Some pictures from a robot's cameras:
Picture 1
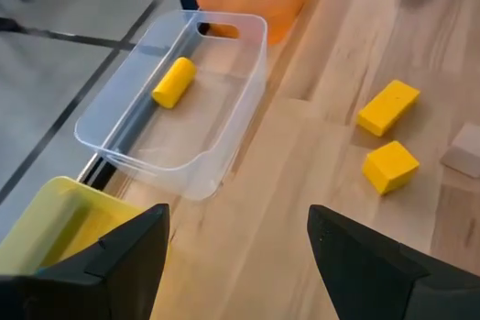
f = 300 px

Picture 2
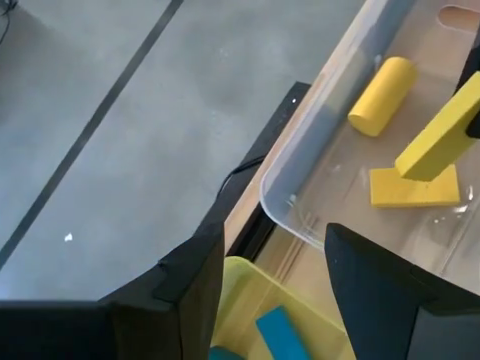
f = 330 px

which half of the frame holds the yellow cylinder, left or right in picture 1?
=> left
